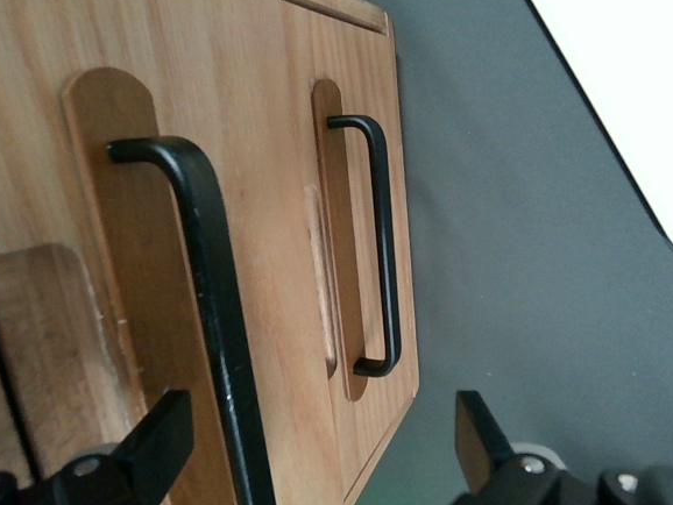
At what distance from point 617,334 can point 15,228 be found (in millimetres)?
387

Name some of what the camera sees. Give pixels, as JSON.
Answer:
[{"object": "long black wire handle", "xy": [219, 317]}]

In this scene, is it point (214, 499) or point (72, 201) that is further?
point (214, 499)

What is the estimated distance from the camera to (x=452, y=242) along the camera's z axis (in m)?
0.388

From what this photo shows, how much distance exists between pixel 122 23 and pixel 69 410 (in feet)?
0.401

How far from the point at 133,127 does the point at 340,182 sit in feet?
0.486

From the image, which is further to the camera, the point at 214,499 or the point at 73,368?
the point at 214,499

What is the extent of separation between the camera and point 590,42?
0.964ft

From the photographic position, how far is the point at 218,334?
13.6 cm

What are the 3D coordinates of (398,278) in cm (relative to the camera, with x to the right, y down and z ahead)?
(5.3, 2.2, 38.2)

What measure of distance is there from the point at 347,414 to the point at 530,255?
192 mm

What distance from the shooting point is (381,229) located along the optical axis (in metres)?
0.270

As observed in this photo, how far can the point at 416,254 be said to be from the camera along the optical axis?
40.9 centimetres

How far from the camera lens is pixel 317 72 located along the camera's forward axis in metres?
0.252

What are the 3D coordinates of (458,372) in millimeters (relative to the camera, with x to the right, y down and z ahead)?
(115, 114, 423)

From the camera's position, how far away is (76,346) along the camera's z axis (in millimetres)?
138

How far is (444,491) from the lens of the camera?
0.473 m

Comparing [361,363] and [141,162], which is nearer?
[141,162]
